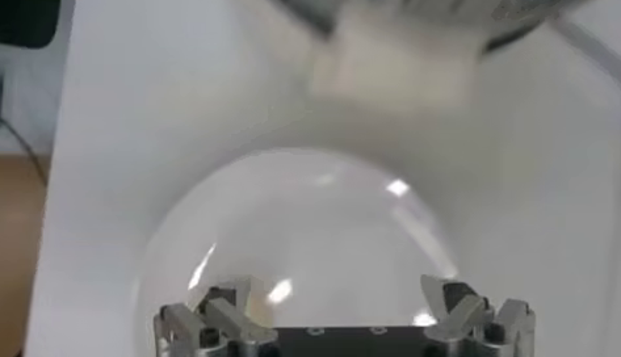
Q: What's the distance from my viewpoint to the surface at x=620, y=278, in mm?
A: 478 mm
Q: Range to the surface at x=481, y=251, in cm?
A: 46.0 cm
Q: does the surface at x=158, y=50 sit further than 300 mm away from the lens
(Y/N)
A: Y
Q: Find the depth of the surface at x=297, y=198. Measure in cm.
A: 42.8 cm
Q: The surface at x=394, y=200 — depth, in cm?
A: 43.7 cm
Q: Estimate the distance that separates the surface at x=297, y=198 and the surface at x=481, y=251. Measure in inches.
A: 8.2 in
